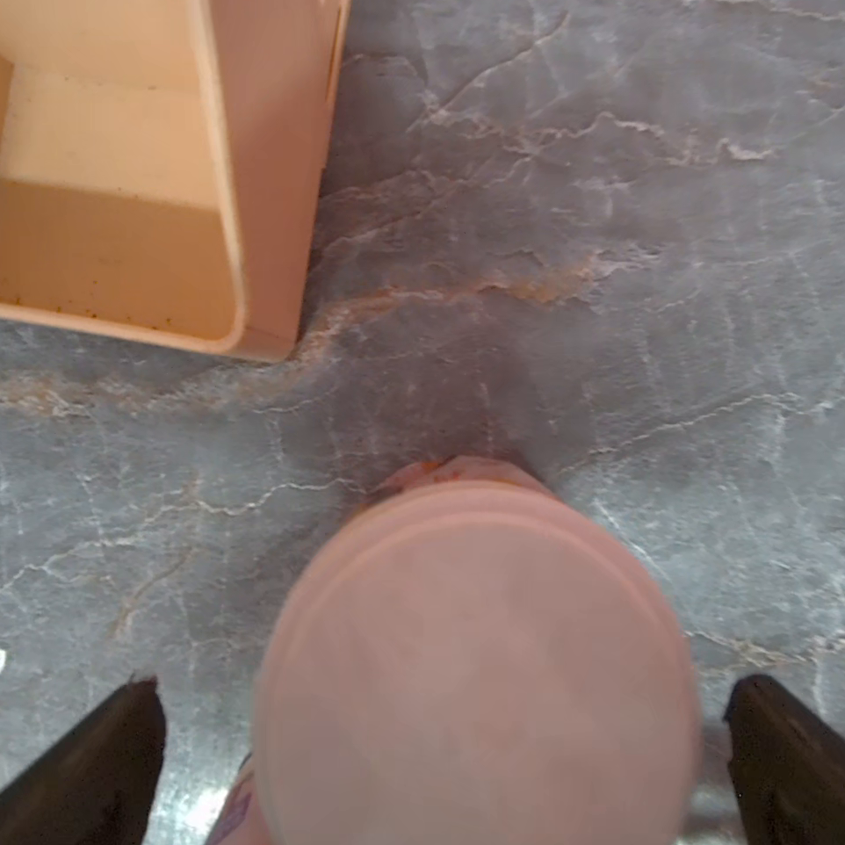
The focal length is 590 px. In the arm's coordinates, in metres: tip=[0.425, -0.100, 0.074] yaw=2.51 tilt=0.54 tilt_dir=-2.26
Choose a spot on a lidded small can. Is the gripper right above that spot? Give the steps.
Lidded small can: at (476, 671)
Going straight down, the gripper lands at: (445, 707)
Gap right in the image ~ 0.004 m
Gap up in the image ~ 0.009 m
Image right, in the arm's axes = (cos(yaw), sin(yaw)) = (cos(2.51), sin(2.51)) = (-0.807, 0.590)
Image up, in the arm's axes = (-sin(yaw), cos(yaw)) = (-0.590, -0.807)
Move = gap right * image right + gap up * image up = 0.004 * (-0.807, 0.590) + 0.009 * (-0.590, -0.807) = (-0.009, -0.005) m
Target = tip + move = (0.425, -0.100) + (-0.009, -0.005) = (0.416, -0.105) m
Distance to move = sqrt((-0.009)**2 + (-0.005)**2) = 0.010 m
Lined up (within 0.02 m)? 0.010 < 0.02, so yes
